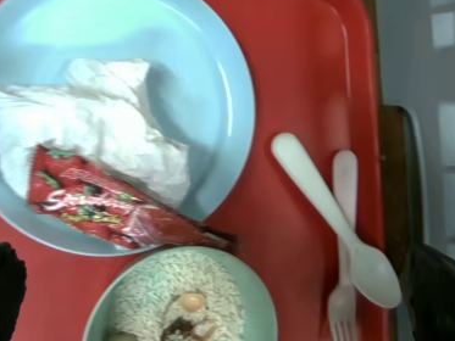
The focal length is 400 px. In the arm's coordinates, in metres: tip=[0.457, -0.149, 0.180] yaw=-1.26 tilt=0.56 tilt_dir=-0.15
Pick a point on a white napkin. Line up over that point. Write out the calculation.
White napkin: pixel (85, 122)
Where the gripper would land: (144, 188)
Error right in the picture ≈ -0.034 m
Error up in the picture ≈ 0.038 m
Picture right, in the arm's axes = (cos(yaw), sin(yaw)) = (cos(-1.26), sin(-1.26)) = (0.306, -0.952)
Picture up, in the arm's axes = (-sin(yaw), cos(yaw)) = (0.952, 0.306)
Move = error right × picture right + error up × picture up = -0.034 × (0.306, -0.952) + 0.038 × (0.952, 0.306) = (0.026, 0.044) m
New position = tip + move = (0.457, -0.149) + (0.026, 0.044) = (0.483, -0.105) m
Length of the move = √(0.026² + 0.044²) = 0.051 m
Already lined up (within 0.02 m)? 0.051 ≥ 0.02, so no
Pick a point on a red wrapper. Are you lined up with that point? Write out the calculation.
Red wrapper: pixel (109, 201)
Where the gripper would land: (144, 188)
Error right in the picture ≈ -0.020 m
Error up in the picture ≈ -0.009 m
Picture right, in the arm's axes = (cos(yaw), sin(yaw)) = (cos(-1.26), sin(-1.26)) = (0.306, -0.952)
Picture up, in the arm's axes = (-sin(yaw), cos(yaw)) = (0.952, 0.306)
Move = error right × picture right + error up × picture up = -0.020 × (0.306, -0.952) + (-0.009) × (0.952, 0.306) = (-0.015, 0.016) m
New position = tip + move = (0.457, -0.149) + (-0.015, 0.016) = (0.442, -0.133) m
Length of the move = √((-0.015)² + 0.016²) = 0.022 m
Lined up (within 0.02 m)? 0.022 ≥ 0.02, so no
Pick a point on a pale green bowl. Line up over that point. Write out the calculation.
Pale green bowl: pixel (182, 298)
Where the gripper would land: (144, 188)
Error right in the picture ≈ 0.030 m
Error up in the picture ≈ -0.080 m
Picture right, in the arm's axes = (cos(yaw), sin(yaw)) = (cos(-1.26), sin(-1.26)) = (0.306, -0.952)
Picture up, in the arm's axes = (-sin(yaw), cos(yaw)) = (0.952, 0.306)
Move = error right × picture right + error up × picture up = 0.030 × (0.306, -0.952) + (-0.080) × (0.952, 0.306) = (-0.067, -0.053) m
New position = tip + move = (0.457, -0.149) + (-0.067, -0.053) = (0.390, -0.202) m
Length of the move = √((-0.067)² + (-0.053)²) = 0.085 m
Already lined up (within 0.02 m)? 0.085 ≥ 0.02, so no
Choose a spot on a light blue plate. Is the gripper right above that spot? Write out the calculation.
Light blue plate: pixel (187, 37)
Where the gripper would land: (144, 188)
Error right in the picture ≈ 0.031 m
Error up in the picture ≈ 0.102 m
Picture right, in the arm's axes = (cos(yaw), sin(yaw)) = (cos(-1.26), sin(-1.26)) = (0.306, -0.952)
Picture up, in the arm's axes = (-sin(yaw), cos(yaw)) = (0.952, 0.306)
Move = error right × picture right + error up × picture up = 0.031 × (0.306, -0.952) + 0.102 × (0.952, 0.306) = (0.107, 0.002) m
New position = tip + move = (0.457, -0.149) + (0.107, 0.002) = (0.564, -0.147) m
Length of the move = √(0.107² + 0.002²) = 0.107 m
Lined up (within 0.02 m)? 0.107 ≥ 0.02, so no
